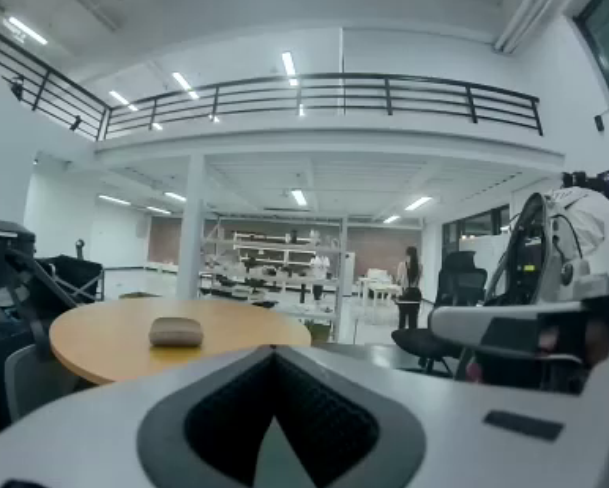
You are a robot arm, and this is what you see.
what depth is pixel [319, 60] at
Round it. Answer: 4.6m.
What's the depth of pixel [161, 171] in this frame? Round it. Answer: 4.2m.
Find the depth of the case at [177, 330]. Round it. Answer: 0.6m.
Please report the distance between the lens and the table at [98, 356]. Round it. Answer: 0.5m.
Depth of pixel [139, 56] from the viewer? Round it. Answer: 3.3m.
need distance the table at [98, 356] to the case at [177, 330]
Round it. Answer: 0.2m.
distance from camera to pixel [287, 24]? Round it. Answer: 3.0m.
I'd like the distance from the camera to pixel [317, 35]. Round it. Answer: 4.0m.
